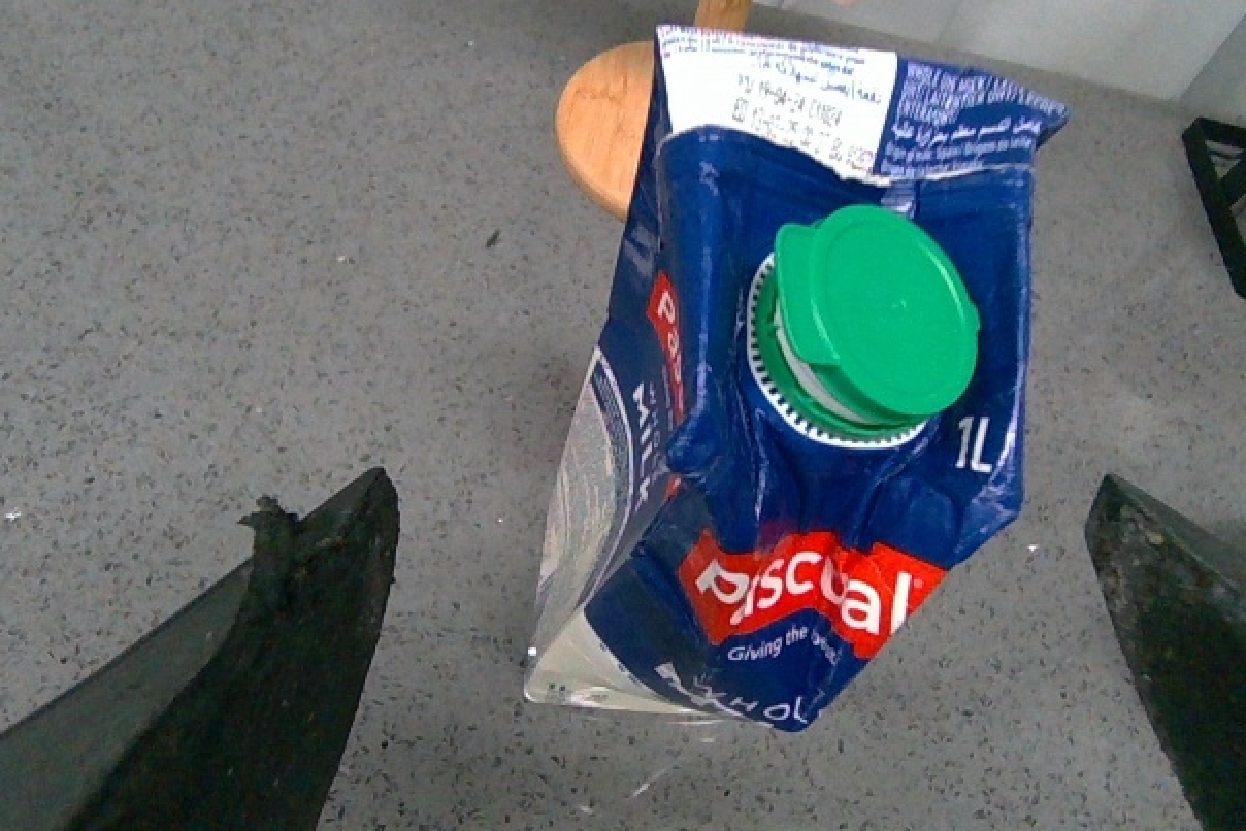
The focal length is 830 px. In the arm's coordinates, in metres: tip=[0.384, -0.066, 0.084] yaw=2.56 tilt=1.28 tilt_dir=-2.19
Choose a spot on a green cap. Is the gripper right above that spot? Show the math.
Green cap: at (877, 308)
Spot straight below the gripper: (718, 557)
Gap right in the picture ~ 0.016 m
Gap up in the picture ~ 0.023 m
Picture right, in the arm's axes = (cos(yaw), sin(yaw)) = (cos(2.56), sin(2.56)) = (-0.836, 0.549)
Picture up, in the arm's axes = (-sin(yaw), cos(yaw)) = (-0.549, -0.836)
Move = gap right * picture right + gap up * picture up = 0.016 * (-0.836, 0.549) + 0.023 * (-0.549, -0.836) = (-0.026, -0.010) m
Goal = tip + move = (0.384, -0.066) + (-0.026, -0.010) = (0.358, -0.076) m
Distance to move = sqrt((-0.026)**2 + (-0.010)**2) = 0.028 m
Lined up (within 0.02 m)? 0.028 >= 0.02, so no
